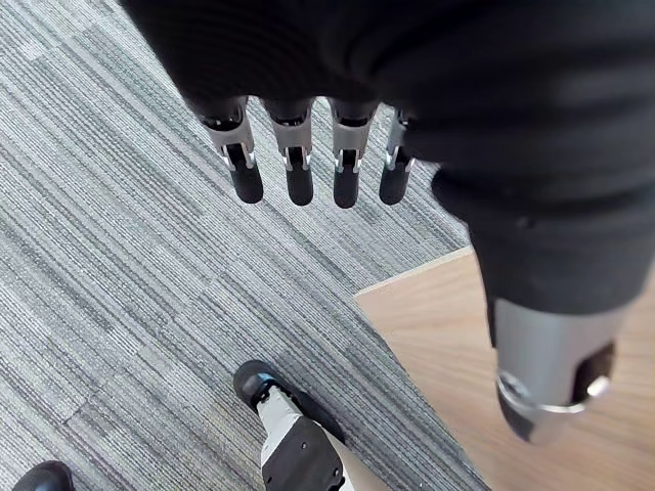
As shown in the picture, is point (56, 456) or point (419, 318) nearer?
point (419, 318)

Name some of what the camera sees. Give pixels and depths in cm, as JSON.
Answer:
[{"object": "grey striped carpet", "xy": [123, 255], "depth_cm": 46.9}]

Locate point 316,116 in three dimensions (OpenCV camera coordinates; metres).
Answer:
(-0.040, -0.266, 0.593)

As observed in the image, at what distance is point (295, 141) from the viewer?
0.141 metres

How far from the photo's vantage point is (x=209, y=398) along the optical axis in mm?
450

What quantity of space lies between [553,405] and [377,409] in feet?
1.575

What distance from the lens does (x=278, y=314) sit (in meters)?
0.495

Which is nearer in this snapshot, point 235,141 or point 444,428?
point 235,141

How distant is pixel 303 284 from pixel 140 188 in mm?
302

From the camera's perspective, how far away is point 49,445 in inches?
15.89

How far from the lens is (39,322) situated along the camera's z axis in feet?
1.410

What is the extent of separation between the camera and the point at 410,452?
491mm

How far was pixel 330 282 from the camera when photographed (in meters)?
0.524

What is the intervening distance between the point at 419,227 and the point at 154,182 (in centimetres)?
46.4

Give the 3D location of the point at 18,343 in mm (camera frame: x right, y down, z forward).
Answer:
(-438, 121, 419)

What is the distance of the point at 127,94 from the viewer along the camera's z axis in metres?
0.521

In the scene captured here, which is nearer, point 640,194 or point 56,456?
point 640,194

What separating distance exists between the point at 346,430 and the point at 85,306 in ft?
1.399
